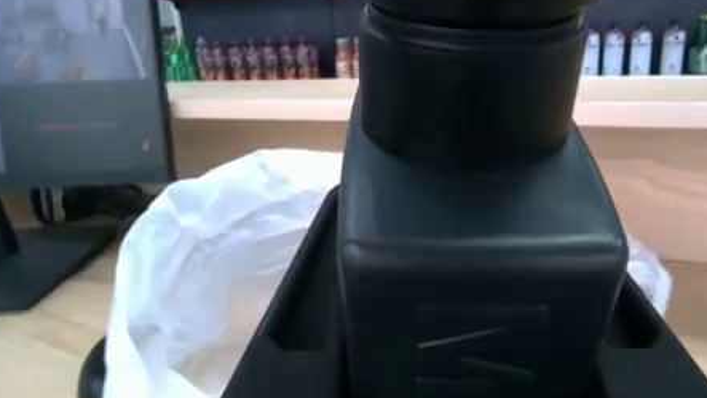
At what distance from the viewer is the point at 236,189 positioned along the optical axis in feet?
1.229

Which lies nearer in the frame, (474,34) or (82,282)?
(474,34)

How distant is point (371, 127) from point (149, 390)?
0.253 meters

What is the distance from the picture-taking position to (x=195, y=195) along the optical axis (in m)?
0.359

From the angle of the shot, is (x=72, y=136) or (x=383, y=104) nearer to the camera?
(x=383, y=104)

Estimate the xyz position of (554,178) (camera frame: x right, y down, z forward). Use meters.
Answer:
(0.027, -0.003, 0.069)

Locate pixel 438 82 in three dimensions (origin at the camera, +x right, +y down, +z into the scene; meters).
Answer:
(0.011, -0.014, 0.065)

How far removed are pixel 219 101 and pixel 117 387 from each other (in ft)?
1.063

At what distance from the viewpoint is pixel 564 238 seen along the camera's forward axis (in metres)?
0.060

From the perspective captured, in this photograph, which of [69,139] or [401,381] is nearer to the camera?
[401,381]

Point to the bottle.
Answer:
(642, 53)

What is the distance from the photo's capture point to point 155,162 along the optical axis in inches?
21.54

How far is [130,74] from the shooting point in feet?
1.772

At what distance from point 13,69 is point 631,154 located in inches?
24.11

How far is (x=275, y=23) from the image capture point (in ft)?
7.248

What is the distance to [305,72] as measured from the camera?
202.9 cm

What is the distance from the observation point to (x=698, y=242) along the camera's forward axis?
1.582ft

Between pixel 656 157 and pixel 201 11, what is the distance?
2.196m
